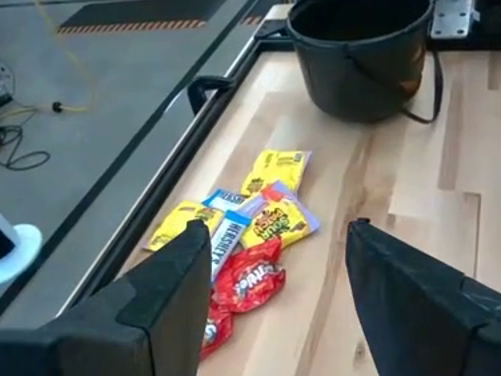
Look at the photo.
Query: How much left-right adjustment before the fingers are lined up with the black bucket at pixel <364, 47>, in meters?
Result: right by 0.122
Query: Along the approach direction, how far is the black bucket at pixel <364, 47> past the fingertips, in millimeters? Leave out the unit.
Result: 387
